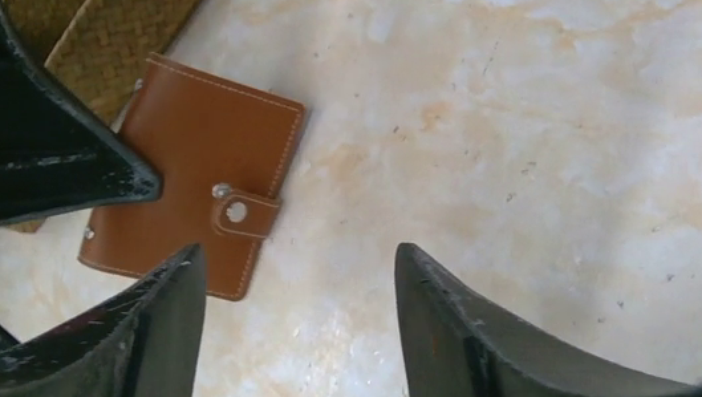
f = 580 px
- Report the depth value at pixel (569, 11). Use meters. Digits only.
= 0.233
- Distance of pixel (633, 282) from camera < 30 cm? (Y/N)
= Y.
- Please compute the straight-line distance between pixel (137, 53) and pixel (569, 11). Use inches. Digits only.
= 9.4
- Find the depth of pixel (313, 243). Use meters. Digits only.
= 0.274
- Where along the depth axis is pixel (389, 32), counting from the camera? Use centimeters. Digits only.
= 27.4
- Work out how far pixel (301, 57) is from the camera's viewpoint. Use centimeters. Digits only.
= 29.8
